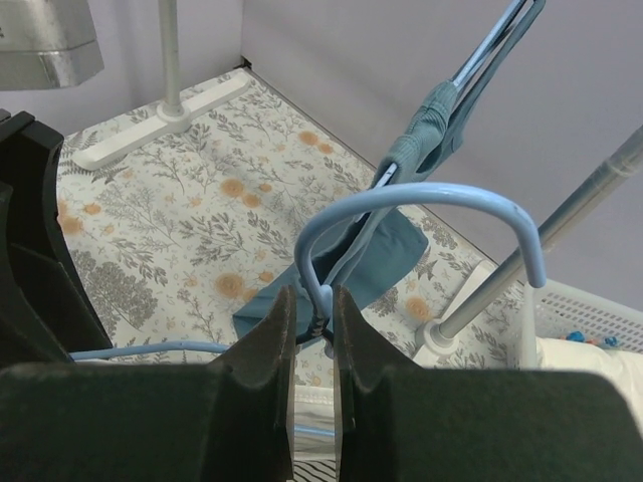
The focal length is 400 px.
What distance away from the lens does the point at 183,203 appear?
2.042 ft

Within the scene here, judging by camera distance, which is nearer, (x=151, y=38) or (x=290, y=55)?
(x=151, y=38)

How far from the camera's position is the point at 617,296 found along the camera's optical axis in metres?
0.632

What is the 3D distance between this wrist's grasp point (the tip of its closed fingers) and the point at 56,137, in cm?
13.3

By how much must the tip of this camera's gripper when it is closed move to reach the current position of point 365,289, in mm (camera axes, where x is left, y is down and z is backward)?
(-68, 49, -463)

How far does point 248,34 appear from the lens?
2.729 feet

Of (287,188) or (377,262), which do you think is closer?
(377,262)

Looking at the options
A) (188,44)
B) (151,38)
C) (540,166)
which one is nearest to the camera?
(540,166)

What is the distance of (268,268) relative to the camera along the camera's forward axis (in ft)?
1.953

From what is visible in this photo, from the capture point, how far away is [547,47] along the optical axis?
1.691 feet

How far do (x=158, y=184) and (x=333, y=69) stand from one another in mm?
386

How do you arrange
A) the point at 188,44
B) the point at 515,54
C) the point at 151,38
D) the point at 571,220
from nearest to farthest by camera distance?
the point at 571,220, the point at 515,54, the point at 151,38, the point at 188,44

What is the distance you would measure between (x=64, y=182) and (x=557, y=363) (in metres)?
0.777

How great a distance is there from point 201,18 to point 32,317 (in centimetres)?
75.1

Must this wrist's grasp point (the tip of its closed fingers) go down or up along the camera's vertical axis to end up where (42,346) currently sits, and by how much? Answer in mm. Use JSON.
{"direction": "down", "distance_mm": 22}

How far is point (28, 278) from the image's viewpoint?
181mm

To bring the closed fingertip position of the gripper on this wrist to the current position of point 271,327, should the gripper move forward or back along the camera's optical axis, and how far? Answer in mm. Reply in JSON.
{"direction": "back", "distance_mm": 49}

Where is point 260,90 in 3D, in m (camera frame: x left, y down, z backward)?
(0.128, -0.323, -0.823)

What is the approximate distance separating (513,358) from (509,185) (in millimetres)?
277

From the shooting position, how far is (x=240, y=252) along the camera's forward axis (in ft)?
1.962

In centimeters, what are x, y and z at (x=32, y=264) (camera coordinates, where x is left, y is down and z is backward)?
(13.2, 0.9, -17.9)

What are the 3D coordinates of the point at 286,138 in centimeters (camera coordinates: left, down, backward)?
(6.8, -20.7, -76.1)

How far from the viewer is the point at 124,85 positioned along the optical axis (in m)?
0.710

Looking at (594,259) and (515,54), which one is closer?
(515,54)

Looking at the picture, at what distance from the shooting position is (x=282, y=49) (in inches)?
31.26

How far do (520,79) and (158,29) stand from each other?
603 millimetres

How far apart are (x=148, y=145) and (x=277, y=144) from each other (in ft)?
0.746
